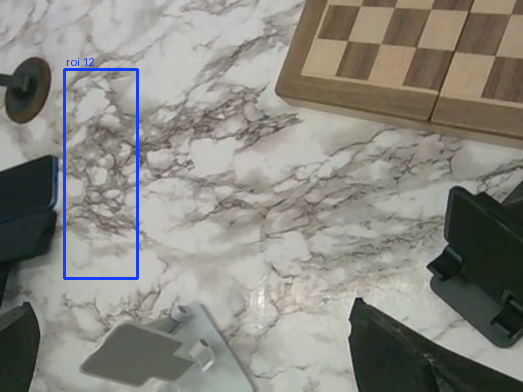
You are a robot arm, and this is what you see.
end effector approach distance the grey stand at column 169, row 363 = 14.1 cm.
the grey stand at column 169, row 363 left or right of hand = Left.
